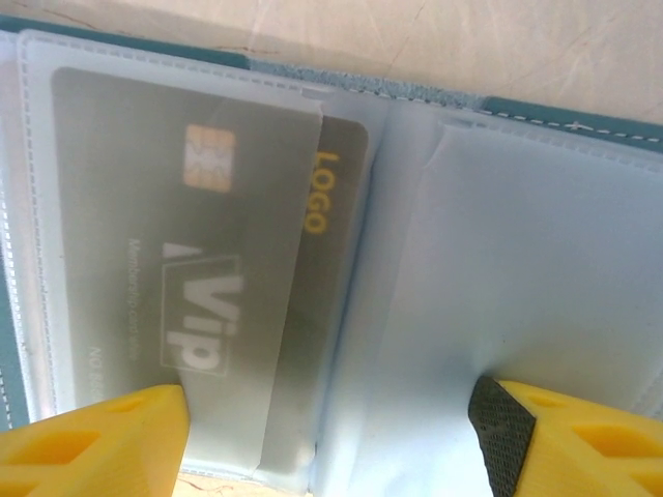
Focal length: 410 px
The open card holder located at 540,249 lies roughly 0.06 m from the fingertips.
